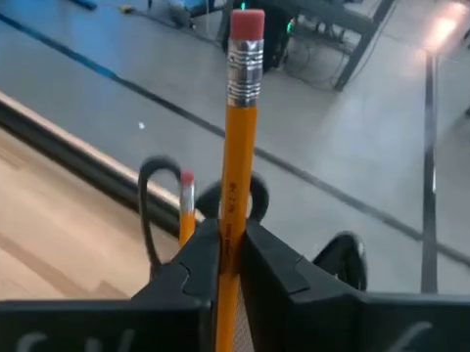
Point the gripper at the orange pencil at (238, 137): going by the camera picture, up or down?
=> Up
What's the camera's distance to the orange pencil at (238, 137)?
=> 81 mm
